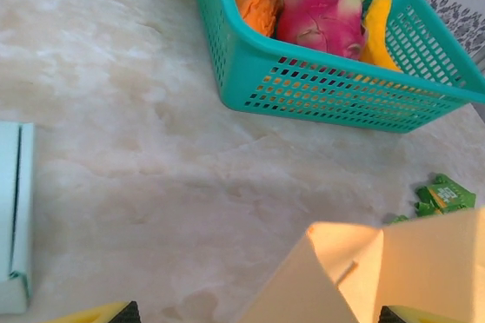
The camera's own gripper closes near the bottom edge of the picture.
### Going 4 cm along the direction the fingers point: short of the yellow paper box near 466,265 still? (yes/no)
no

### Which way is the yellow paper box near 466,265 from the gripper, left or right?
right

